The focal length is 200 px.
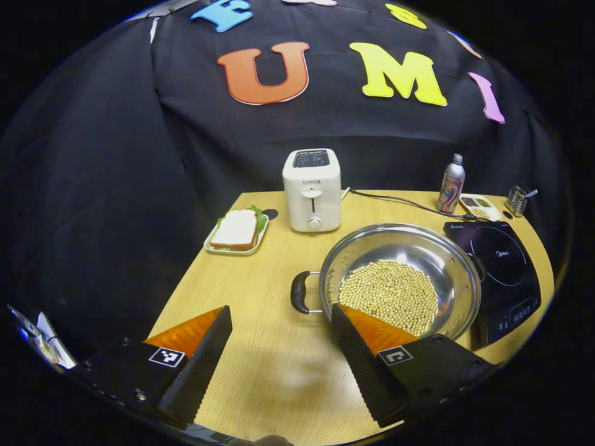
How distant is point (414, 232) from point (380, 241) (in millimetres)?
69

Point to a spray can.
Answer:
(450, 184)

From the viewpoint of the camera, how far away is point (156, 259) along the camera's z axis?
1.935ft

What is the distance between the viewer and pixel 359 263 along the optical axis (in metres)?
0.341

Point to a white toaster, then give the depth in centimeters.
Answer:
(312, 189), 39.1 centimeters

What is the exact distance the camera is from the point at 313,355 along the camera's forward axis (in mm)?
230

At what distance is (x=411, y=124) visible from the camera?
1.741 feet

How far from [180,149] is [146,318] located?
2.526ft

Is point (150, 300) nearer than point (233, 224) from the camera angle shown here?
No

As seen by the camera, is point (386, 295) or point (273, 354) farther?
point (386, 295)

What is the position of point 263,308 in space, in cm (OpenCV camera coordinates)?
(-5.6, 16.8, 30.8)

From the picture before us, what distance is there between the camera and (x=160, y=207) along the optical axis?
23.23 inches

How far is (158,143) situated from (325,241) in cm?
66.9

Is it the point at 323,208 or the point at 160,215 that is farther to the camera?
the point at 160,215

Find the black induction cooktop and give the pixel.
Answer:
(499, 266)

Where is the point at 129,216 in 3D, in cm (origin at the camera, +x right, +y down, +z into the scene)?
(-54.5, -2.7, 47.7)

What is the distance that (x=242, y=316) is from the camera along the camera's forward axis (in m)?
0.296

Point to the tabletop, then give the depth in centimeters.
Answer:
(236,272), 38.1 centimeters

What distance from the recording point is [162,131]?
1.707 ft

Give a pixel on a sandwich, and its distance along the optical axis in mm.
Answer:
[236,230], 441 mm

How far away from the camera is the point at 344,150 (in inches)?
24.72

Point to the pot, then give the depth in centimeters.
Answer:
(398, 280), 30.6 centimeters

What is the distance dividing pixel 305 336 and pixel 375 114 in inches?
27.96
